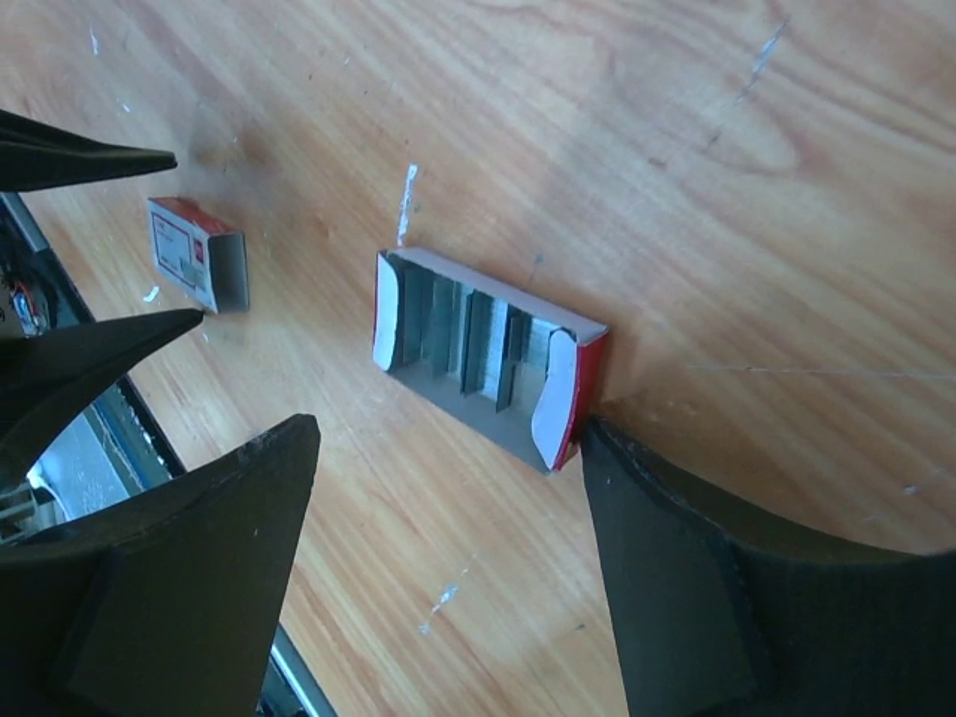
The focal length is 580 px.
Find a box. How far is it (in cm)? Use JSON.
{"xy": [499, 357], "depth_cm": 15.4}
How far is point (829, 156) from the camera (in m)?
0.100
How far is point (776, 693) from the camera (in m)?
0.063
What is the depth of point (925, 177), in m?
0.092
